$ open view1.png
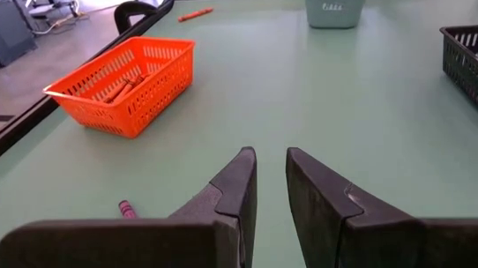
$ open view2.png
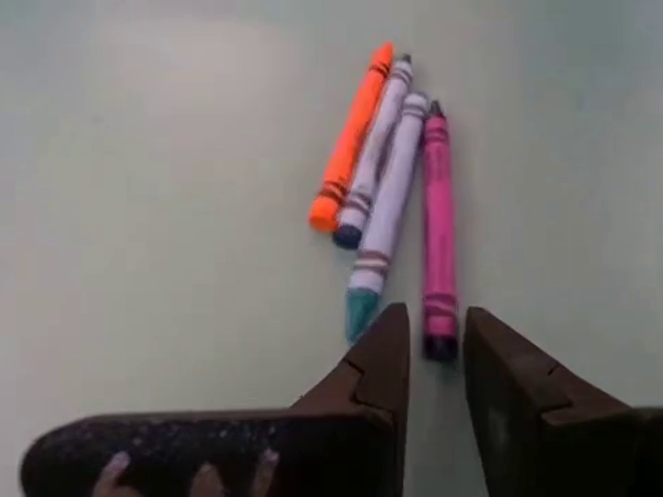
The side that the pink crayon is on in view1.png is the left.
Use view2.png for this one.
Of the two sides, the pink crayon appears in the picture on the right.
